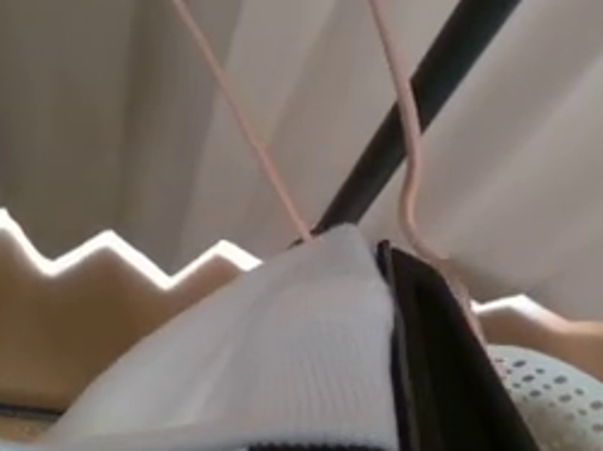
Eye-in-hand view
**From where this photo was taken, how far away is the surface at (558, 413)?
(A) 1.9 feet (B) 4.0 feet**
B

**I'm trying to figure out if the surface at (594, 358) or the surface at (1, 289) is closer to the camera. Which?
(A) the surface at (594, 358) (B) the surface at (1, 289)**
B

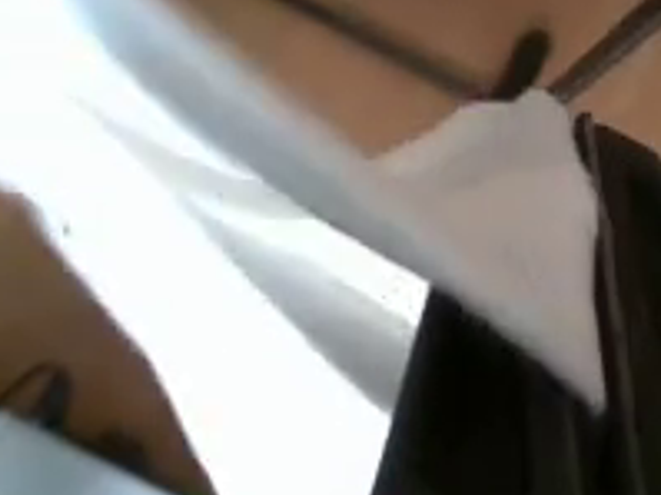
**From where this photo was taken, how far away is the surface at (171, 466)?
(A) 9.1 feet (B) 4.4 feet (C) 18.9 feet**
B

